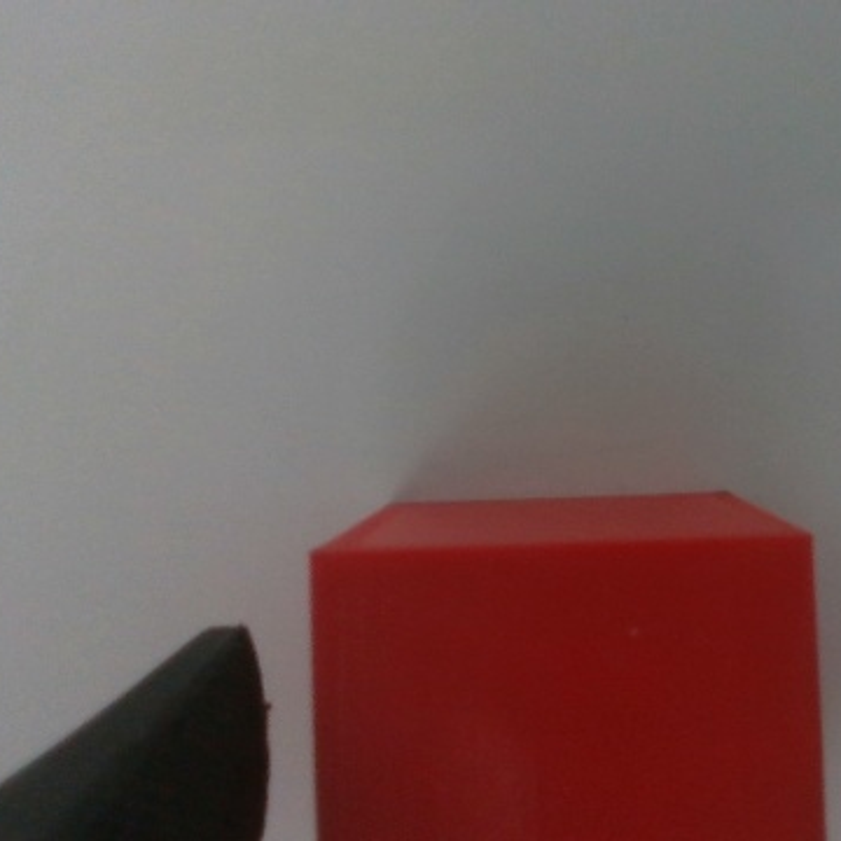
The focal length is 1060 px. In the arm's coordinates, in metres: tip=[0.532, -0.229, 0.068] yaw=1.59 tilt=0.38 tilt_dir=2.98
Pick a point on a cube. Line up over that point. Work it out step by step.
Cube: pixel (564, 666)
Where the gripper would land: (593, 685)
Gap right in the image ~ -0.004 m
Gap up in the image ~ 0.003 m
Image right, in the arm's axes = (cos(yaw), sin(yaw)) = (cos(1.59), sin(1.59)) = (-0.019, 1.000)
Image up, in the arm's axes = (-sin(yaw), cos(yaw)) = (-1.000, -0.019)
Move = gap right * image right + gap up * image up = -0.004 * (-0.019, 1.000) + 0.003 * (-1.000, -0.019) = (-0.003, -0.004) m
Target = tip + move = (0.532, -0.229) + (-0.003, -0.004) = (0.529, -0.233) m
Distance to move = sqrt((-0.003)**2 + (-0.004)**2) = 0.005 m
Lined up before the move (within 0.02 m)? 0.005 < 0.02, so yes
